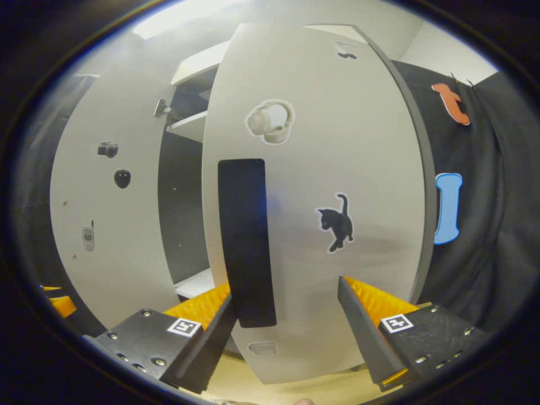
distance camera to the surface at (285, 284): 0.15 meters.
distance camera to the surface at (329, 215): 0.15 meters.
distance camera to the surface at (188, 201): 0.44 meters.
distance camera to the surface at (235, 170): 0.12 meters.
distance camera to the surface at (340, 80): 0.15 meters.
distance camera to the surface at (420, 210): 0.14 meters.
